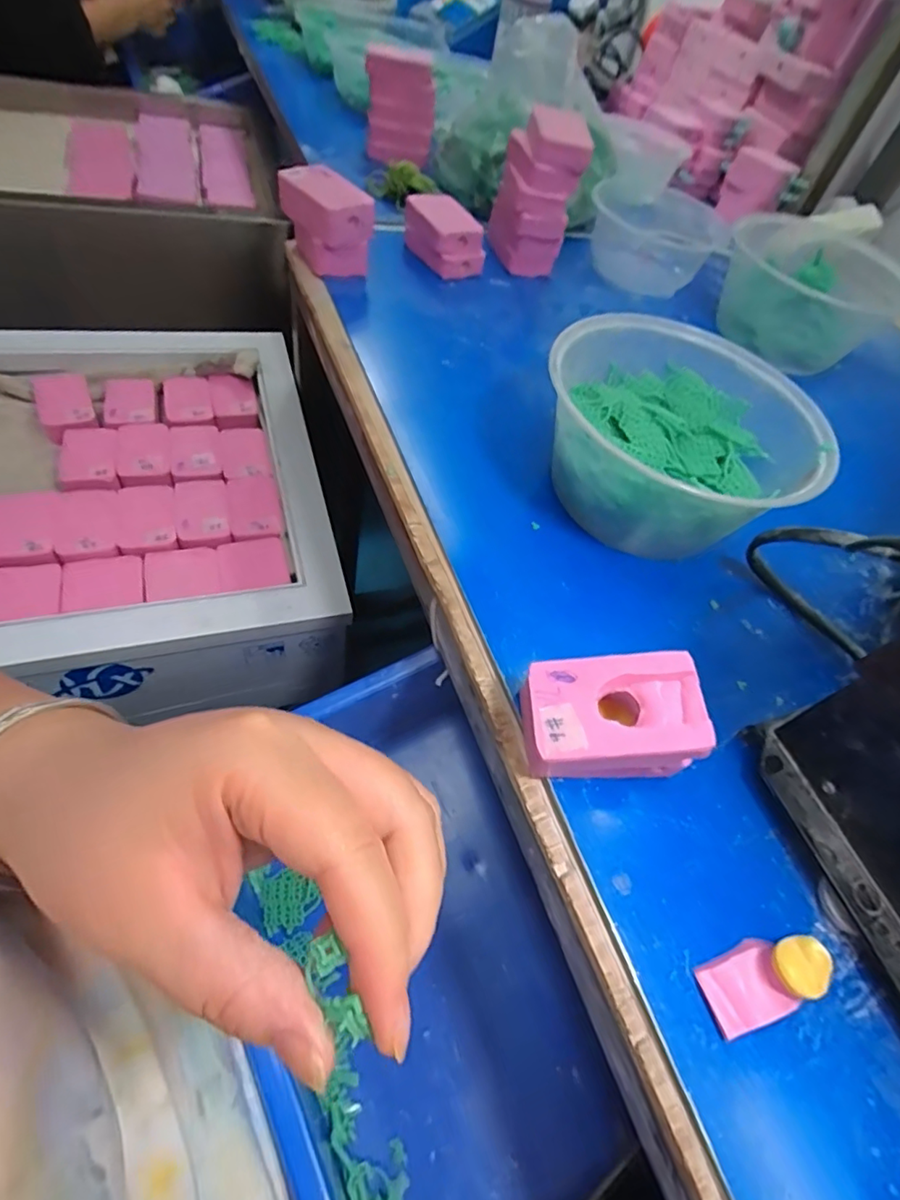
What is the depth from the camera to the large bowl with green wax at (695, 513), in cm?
35.1
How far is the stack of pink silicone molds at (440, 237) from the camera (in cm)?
52.0
